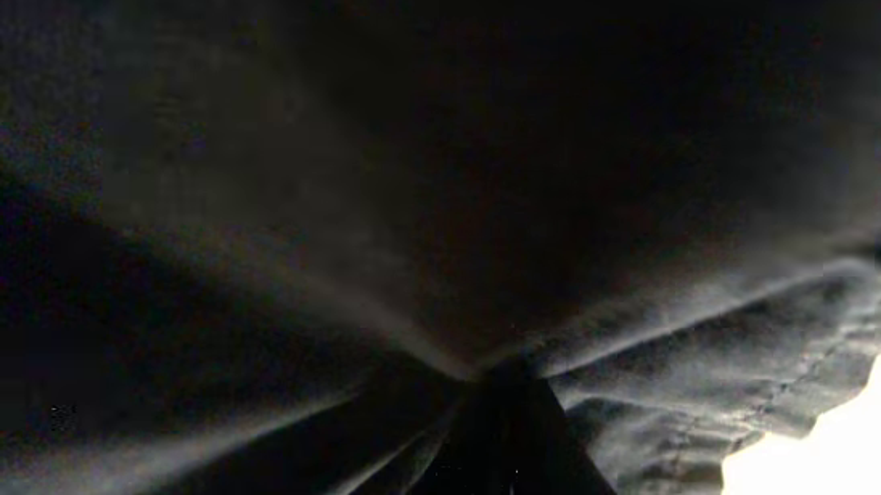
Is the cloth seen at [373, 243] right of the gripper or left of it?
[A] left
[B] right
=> [A] left
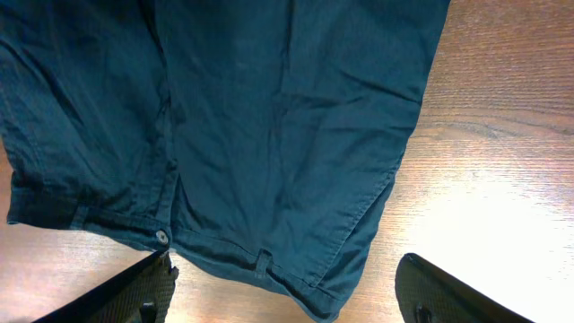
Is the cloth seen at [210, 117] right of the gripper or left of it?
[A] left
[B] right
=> [A] left
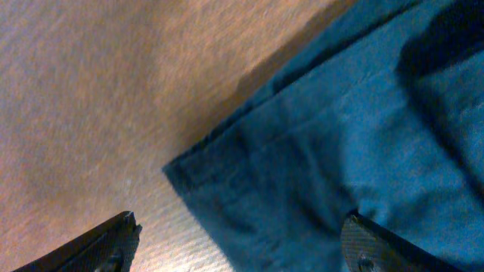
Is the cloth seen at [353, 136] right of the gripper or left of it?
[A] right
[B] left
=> [A] right
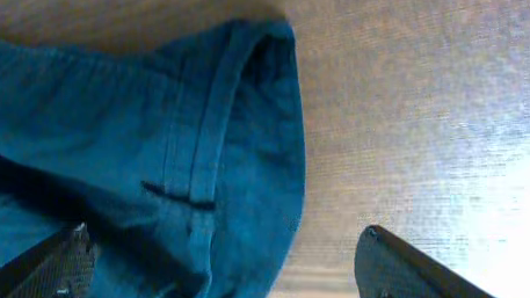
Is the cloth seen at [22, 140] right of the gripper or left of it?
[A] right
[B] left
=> [B] left
